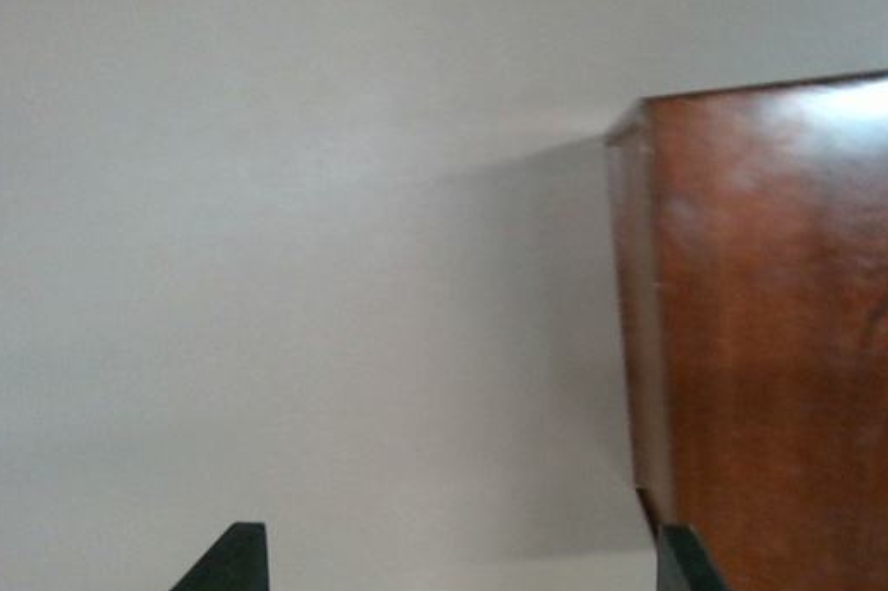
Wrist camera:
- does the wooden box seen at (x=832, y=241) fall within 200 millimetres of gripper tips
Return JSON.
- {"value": false}
